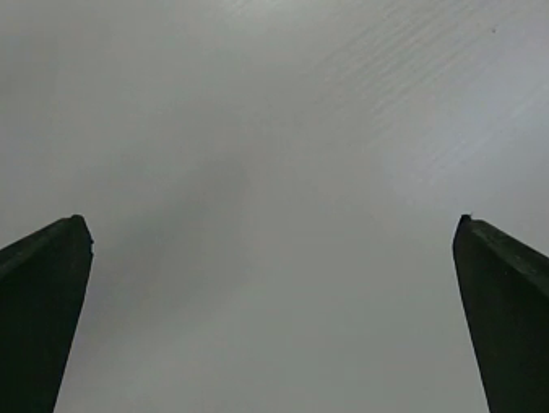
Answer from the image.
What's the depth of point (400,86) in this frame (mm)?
About 321 millimetres.
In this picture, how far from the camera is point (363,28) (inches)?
About 12.2 inches.
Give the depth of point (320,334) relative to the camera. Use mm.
About 352 millimetres.
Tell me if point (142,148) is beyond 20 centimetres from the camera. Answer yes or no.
Yes.
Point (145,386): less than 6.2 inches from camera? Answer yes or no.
No.
